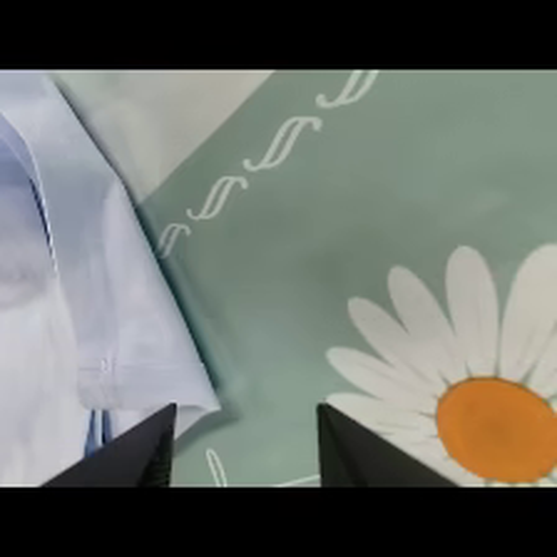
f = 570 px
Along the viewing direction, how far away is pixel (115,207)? About 25.5 centimetres.
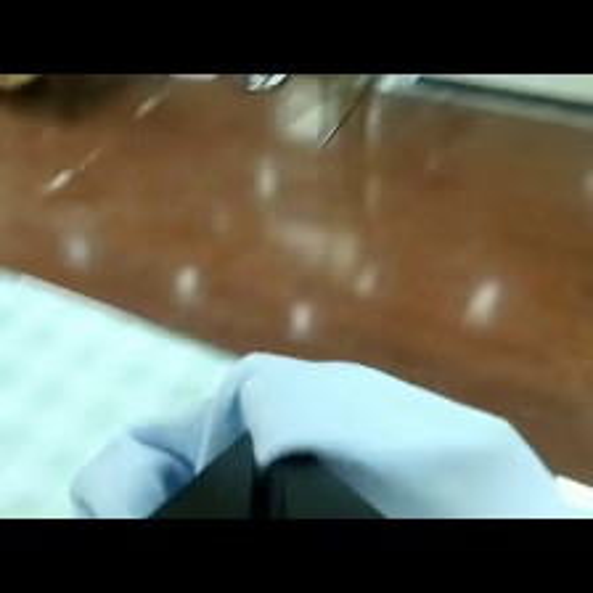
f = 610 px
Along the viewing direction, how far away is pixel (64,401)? About 77.5 centimetres.
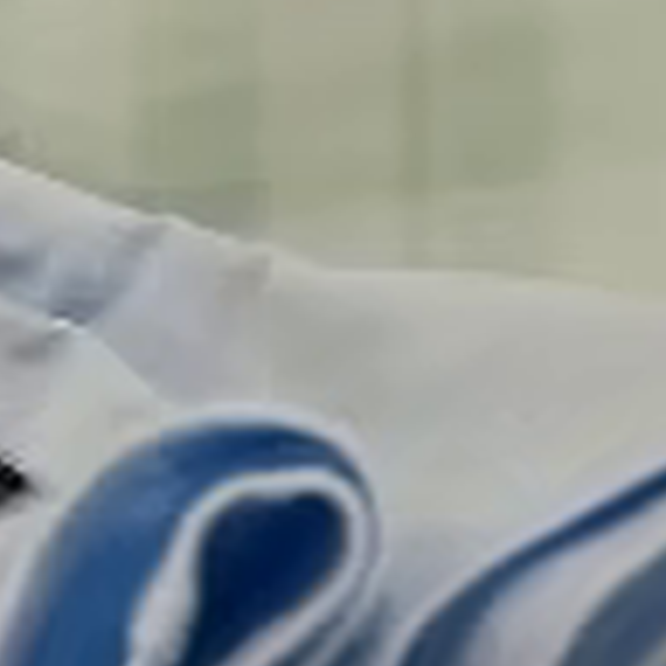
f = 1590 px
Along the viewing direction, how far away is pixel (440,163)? About 42.4 centimetres.
